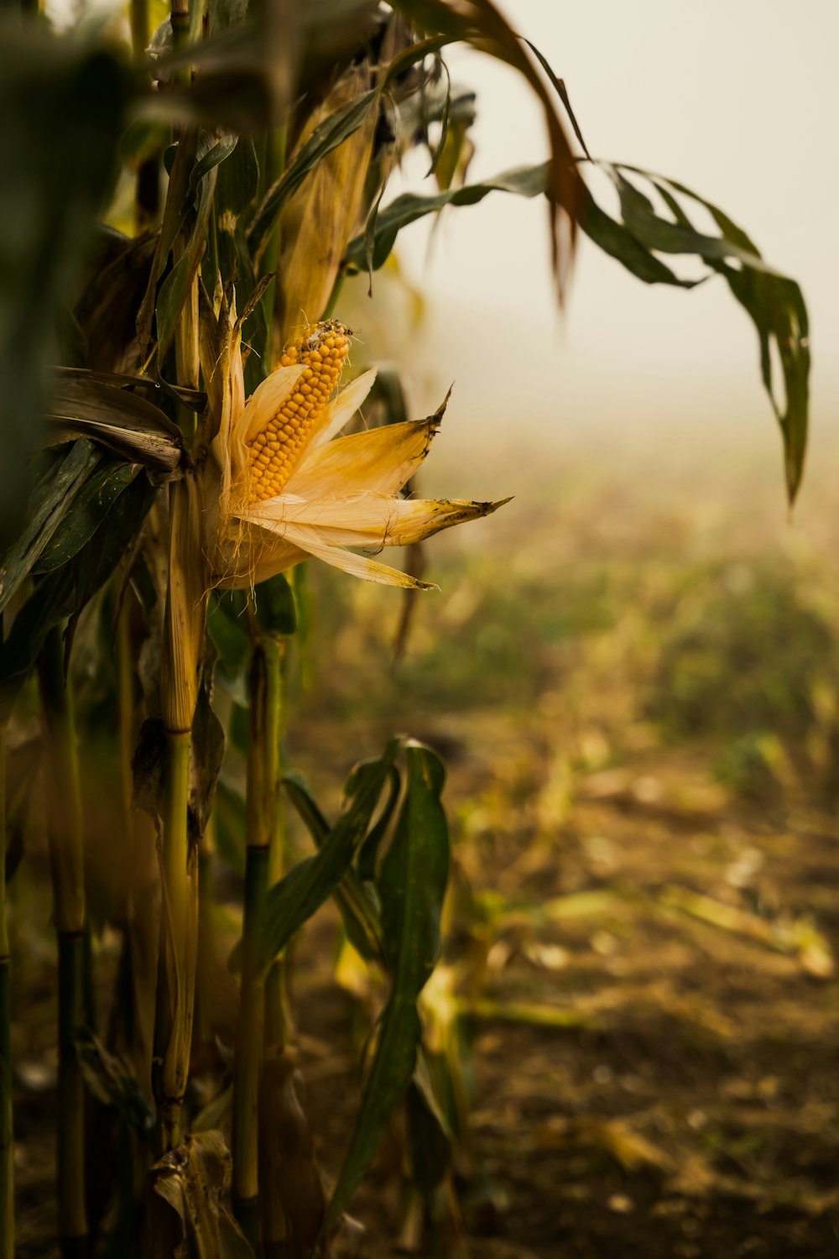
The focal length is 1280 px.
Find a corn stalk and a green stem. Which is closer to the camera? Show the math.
Corn stalk: pixel (178, 813), depth ≈ 95.6 cm
Green stem: pixel (248, 966), depth ≈ 108.6 cm
Comparison: 95.6 < 108.6
Answer: corn stalk
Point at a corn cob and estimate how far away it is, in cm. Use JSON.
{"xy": [297, 407], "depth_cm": 91.8}
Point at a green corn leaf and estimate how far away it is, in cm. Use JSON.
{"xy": [403, 956], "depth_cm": 115.5}
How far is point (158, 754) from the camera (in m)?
0.962
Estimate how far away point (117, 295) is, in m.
1.024
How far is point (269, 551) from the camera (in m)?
0.946
